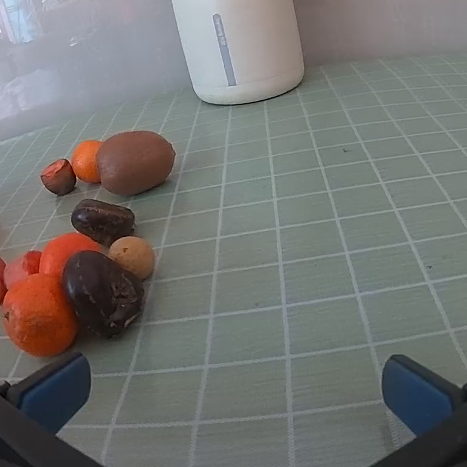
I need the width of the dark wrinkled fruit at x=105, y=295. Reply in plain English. A grasp on the dark wrinkled fruit at x=105, y=295 requires a jaw opening of about 43 mm.
